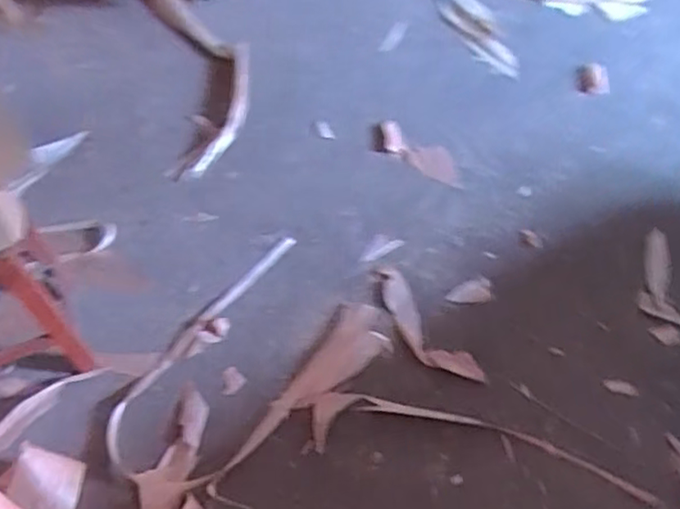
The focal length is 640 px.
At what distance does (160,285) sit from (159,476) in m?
0.438

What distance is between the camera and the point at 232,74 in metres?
1.799

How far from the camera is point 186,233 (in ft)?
4.923

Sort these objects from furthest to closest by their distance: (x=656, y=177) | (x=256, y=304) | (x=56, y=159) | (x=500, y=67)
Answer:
(x=500, y=67), (x=656, y=177), (x=56, y=159), (x=256, y=304)

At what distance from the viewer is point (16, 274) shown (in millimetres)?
1083

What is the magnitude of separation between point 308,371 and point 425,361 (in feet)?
0.783

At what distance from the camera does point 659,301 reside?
144.5 cm

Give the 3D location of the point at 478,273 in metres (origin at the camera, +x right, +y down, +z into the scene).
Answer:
(0.313, 0.044, 1.450)

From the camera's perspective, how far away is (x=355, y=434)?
124.2 centimetres

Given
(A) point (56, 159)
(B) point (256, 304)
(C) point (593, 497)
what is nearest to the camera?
(C) point (593, 497)

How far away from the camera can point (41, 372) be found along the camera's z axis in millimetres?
1299

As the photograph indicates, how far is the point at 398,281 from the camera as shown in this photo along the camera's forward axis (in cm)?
140.2

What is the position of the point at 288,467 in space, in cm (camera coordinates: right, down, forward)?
(-9.7, 40.3, 120.7)

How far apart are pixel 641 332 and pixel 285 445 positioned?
82.0 centimetres

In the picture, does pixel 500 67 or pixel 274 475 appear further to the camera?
pixel 500 67

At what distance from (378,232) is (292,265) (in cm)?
22.7

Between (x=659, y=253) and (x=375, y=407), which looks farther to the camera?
(x=659, y=253)

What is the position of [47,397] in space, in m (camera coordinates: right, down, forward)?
(-0.580, 0.284, 1.271)

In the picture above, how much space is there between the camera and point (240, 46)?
1.818 meters

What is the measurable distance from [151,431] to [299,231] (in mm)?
546

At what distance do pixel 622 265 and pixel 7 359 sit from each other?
4.327 feet

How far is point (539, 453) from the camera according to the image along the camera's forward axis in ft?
4.011
